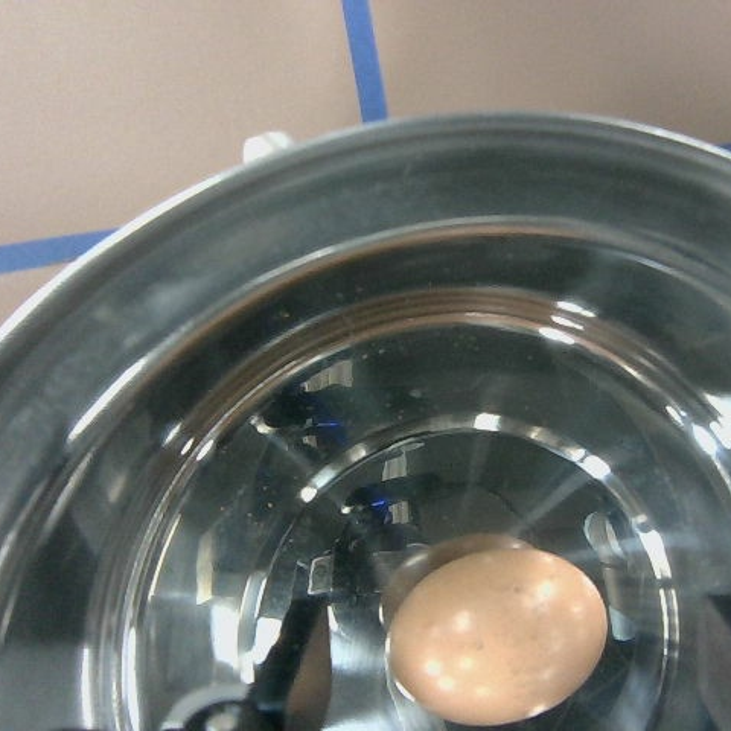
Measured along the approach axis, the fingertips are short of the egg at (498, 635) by 2 cm.
